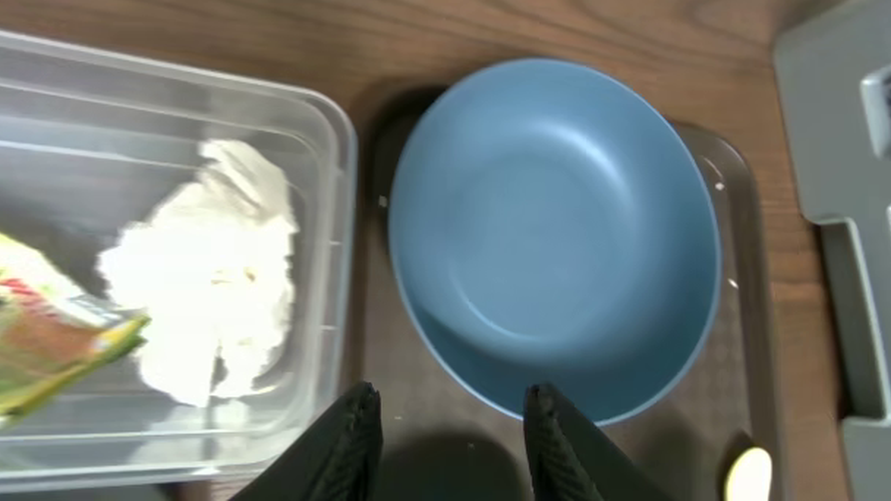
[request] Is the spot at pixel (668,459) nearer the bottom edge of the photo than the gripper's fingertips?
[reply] Yes.
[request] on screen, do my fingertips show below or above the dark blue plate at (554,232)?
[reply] The fingertips appear below the dark blue plate at (554,232) in the frame.
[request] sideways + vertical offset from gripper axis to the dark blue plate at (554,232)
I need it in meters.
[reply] Move 0.068 m to the right and 0.059 m down.
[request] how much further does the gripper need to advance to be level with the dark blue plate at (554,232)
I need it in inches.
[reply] Approximately 8.2 in.
